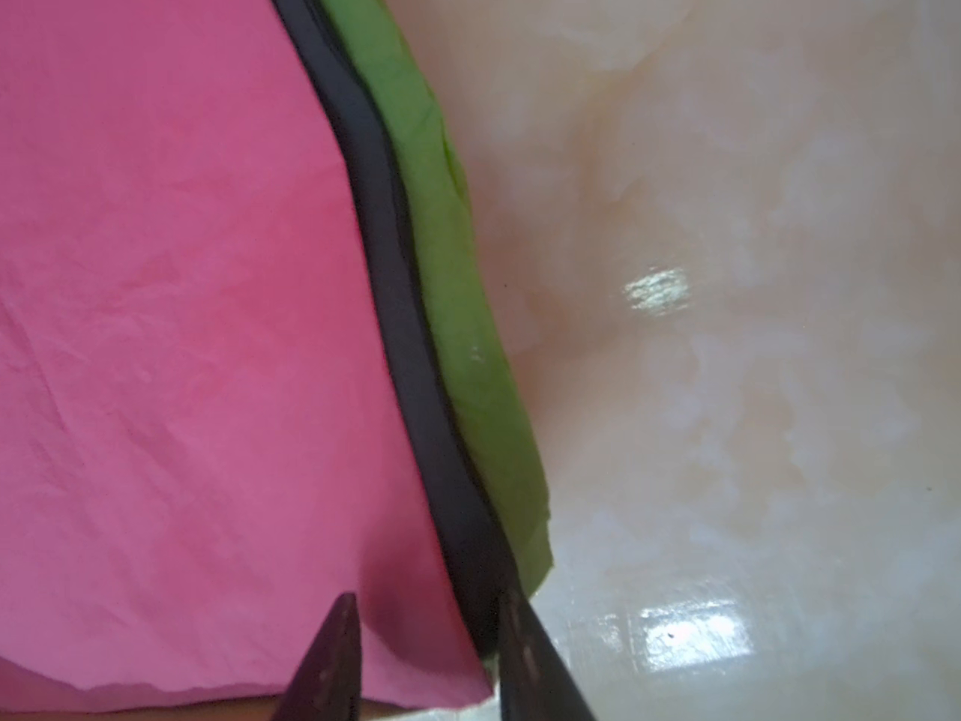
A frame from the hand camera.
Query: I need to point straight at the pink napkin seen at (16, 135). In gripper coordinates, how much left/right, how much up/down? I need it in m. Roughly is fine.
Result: It's 0.10 meters left and 0.07 meters up in the gripper's frame.
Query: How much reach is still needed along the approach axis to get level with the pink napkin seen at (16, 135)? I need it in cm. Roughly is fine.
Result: That'd be 6 centimeters.
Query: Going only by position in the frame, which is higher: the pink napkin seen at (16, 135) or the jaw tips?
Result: The pink napkin seen at (16, 135) is higher in the frame.
